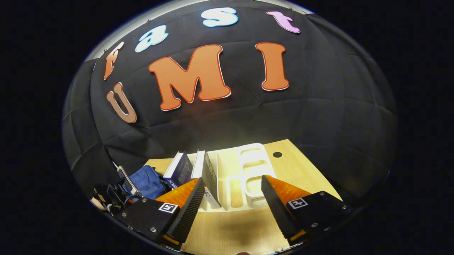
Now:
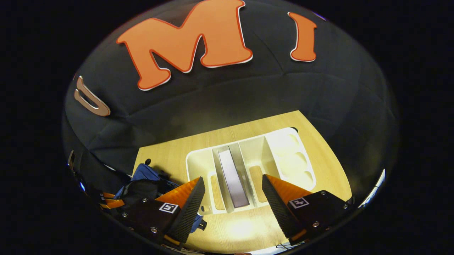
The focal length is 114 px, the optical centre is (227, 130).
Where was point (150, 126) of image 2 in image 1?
[163, 140]
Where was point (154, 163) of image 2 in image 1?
[157, 170]
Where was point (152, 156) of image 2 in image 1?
[157, 166]
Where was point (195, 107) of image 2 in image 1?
[194, 130]
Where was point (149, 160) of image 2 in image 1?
[154, 166]
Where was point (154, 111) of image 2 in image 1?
[168, 129]
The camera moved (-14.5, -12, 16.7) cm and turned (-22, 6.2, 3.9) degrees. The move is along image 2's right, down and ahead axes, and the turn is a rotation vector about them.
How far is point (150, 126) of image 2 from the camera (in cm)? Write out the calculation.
Match in image 1: (163, 140)
Lens distortion: too large to triangulate
Estimated depth ≈ 42.3 cm
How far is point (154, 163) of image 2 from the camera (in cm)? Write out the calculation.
Match in image 1: (157, 170)
Lens distortion: too large to triangulate
Estimated depth ≈ 51.4 cm
